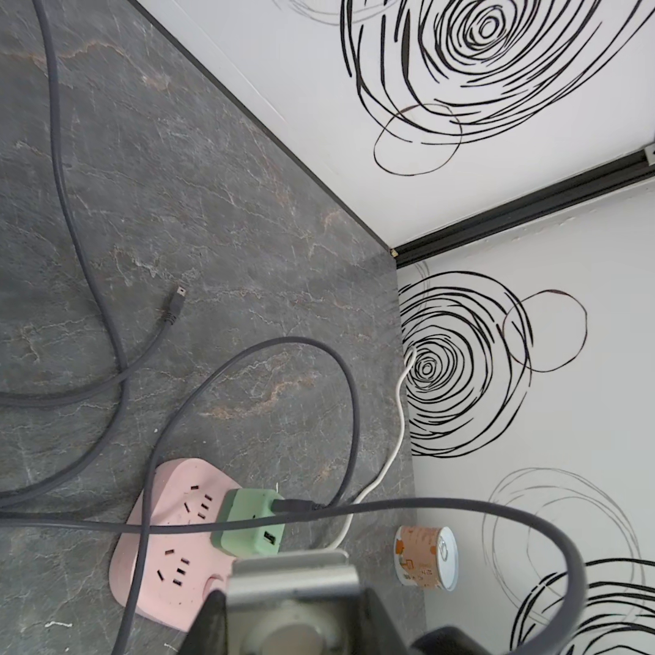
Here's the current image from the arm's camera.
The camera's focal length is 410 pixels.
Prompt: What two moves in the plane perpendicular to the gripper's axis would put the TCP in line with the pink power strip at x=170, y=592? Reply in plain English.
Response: To center the pink power strip at x=170, y=592 on the tool axis, the gripper moves 7.9 cm to the left and 14.9 cm down.

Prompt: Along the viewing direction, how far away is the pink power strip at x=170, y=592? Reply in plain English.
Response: The distance from the camera to the pink power strip at x=170, y=592 is 26.2 cm.

